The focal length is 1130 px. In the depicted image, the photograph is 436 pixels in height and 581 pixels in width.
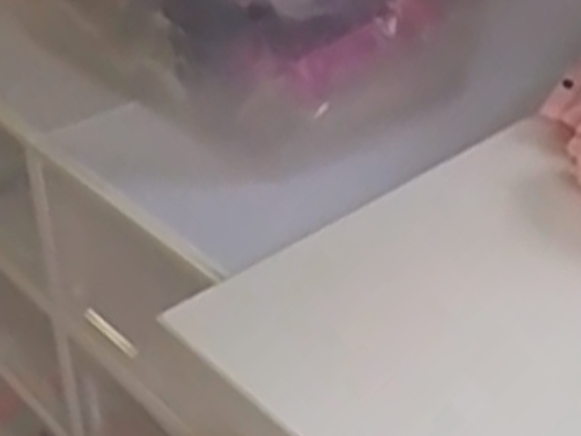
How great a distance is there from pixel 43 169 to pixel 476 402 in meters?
0.29

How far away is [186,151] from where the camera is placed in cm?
62.5

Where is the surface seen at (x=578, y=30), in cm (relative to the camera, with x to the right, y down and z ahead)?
(16.9, -11.0, 66.8)

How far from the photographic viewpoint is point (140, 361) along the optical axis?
2.120 feet

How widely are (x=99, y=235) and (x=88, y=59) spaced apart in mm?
107

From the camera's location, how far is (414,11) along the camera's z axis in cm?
62.1

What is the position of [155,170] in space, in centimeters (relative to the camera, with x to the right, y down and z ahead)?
(-7.5, -2.6, 62.4)

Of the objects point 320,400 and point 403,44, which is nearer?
point 320,400

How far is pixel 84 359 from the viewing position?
693mm

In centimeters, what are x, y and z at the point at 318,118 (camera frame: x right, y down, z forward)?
(1.5, -5.2, 59.9)

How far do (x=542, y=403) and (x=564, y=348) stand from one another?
26mm

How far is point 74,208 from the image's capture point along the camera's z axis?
62.7 centimetres

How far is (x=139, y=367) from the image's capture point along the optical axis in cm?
64.9

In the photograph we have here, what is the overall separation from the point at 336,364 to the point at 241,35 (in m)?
0.21

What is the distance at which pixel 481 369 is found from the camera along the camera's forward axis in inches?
17.63

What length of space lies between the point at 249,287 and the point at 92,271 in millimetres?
206

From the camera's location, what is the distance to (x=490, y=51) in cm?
65.9

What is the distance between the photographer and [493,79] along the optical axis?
0.67m

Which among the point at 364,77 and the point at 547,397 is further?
the point at 364,77
